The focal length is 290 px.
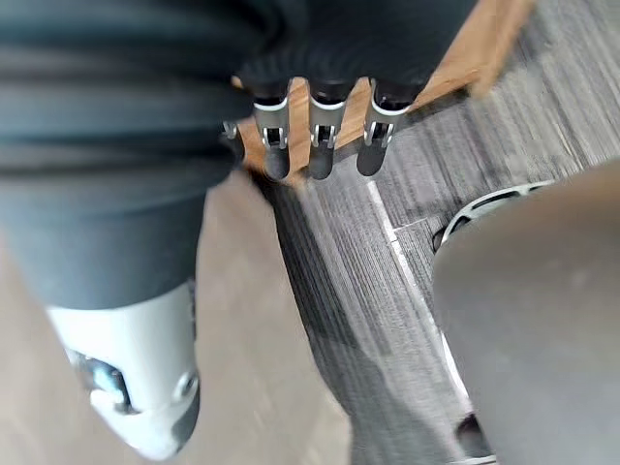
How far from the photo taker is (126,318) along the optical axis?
73 mm

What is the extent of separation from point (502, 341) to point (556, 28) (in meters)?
0.690

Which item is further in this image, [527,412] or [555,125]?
[555,125]

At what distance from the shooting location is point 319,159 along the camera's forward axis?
0.177 m

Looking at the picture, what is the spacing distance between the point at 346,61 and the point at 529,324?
0.116 metres

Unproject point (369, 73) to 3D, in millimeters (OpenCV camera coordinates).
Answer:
(17, -42, 72)

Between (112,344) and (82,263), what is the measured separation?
1.8 centimetres

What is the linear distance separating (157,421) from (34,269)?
56 mm

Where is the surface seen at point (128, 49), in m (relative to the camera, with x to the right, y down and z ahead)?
(-0.024, -0.027, 0.040)

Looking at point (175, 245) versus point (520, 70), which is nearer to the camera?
point (175, 245)

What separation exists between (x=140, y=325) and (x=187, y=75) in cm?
6.0

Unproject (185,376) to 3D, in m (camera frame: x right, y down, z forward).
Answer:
(-0.036, 0.041, 0.091)

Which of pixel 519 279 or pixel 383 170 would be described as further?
pixel 383 170

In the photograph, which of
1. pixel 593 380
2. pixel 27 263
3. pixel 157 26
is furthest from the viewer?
pixel 593 380

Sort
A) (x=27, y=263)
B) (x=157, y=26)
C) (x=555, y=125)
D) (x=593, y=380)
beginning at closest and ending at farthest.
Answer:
(x=157, y=26), (x=27, y=263), (x=593, y=380), (x=555, y=125)

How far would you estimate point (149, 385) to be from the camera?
82mm

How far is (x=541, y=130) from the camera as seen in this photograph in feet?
1.676

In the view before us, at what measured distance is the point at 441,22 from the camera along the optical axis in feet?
0.209

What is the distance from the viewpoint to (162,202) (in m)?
0.051

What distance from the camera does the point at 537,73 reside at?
519 mm

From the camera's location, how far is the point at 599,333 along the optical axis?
9.7cm

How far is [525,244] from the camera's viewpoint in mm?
126

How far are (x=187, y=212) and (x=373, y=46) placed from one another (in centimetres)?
5.4
